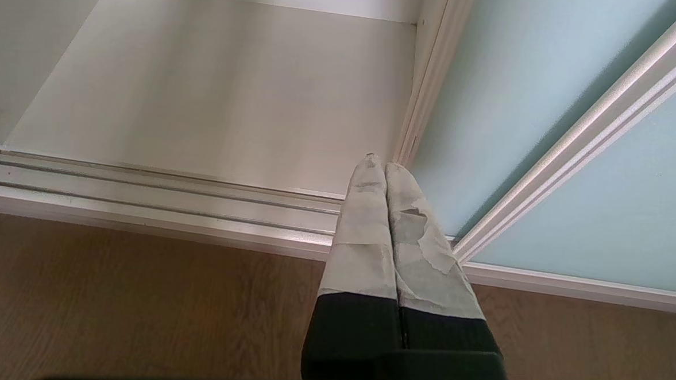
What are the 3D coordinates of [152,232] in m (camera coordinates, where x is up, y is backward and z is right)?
(-0.080, -0.690, -0.343)

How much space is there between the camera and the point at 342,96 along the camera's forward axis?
0.754 metres

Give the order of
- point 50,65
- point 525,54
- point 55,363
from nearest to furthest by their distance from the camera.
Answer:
point 525,54 < point 55,363 < point 50,65

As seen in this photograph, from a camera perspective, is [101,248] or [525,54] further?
[101,248]

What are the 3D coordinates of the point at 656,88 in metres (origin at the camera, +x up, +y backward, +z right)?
(0.067, -0.234, 0.209)

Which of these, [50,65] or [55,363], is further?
[50,65]

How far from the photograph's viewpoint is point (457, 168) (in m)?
0.421

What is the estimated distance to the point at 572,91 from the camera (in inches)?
11.54

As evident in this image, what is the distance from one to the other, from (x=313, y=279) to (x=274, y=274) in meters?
0.072

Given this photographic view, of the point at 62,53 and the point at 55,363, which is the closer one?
the point at 55,363

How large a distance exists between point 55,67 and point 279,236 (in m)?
0.594

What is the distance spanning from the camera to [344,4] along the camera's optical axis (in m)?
0.835

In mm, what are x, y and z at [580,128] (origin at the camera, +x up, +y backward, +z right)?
(50, -294, 198)

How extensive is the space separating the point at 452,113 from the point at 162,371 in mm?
554

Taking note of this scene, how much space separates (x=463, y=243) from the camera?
22.18 inches

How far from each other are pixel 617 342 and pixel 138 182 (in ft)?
2.984

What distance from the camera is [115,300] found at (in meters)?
0.648

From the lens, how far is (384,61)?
79.5cm

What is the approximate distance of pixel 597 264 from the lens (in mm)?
533

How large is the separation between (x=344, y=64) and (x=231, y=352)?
23.55 inches

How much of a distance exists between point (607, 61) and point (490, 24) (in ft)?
0.314

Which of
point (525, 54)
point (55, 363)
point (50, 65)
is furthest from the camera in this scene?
point (50, 65)

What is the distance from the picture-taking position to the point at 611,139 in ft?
0.900
